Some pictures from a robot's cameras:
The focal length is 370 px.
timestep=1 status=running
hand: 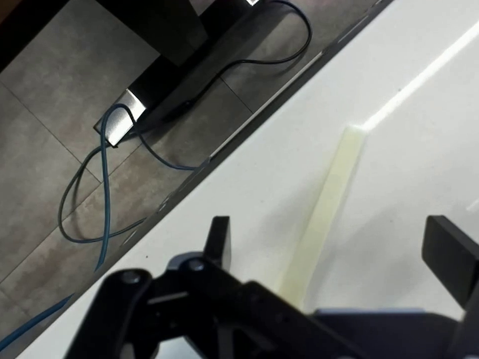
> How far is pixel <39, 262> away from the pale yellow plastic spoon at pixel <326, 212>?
118.2 cm
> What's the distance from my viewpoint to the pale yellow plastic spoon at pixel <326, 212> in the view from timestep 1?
18.9 cm
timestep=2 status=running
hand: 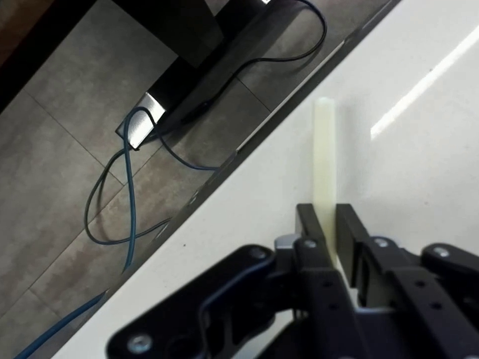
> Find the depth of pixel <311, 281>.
9.7 cm
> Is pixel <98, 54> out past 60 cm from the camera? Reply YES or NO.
YES
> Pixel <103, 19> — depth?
105.5 cm
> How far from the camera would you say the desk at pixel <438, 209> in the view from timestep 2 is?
18.5 cm
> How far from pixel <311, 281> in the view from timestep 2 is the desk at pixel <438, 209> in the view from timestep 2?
12.2 cm
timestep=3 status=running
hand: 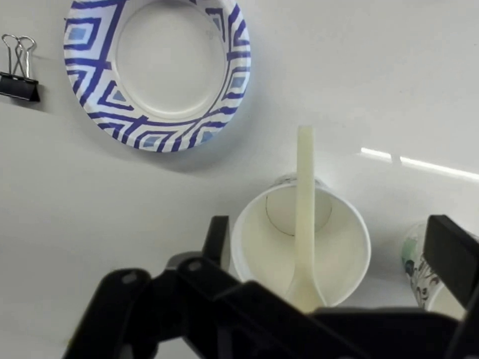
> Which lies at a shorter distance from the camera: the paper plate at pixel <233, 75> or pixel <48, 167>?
The paper plate at pixel <233, 75>
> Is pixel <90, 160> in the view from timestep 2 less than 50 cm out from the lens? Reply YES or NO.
NO
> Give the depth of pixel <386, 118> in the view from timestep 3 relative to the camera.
31.1 cm
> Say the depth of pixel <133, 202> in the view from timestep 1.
111.0 cm
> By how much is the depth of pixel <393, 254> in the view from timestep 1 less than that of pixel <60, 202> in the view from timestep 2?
96.2 cm
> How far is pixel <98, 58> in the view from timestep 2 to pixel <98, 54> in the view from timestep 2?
1.0 cm
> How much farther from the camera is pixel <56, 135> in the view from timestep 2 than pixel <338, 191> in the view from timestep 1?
93.4 cm
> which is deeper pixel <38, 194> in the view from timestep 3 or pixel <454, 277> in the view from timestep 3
Pixel <38, 194> in the view from timestep 3
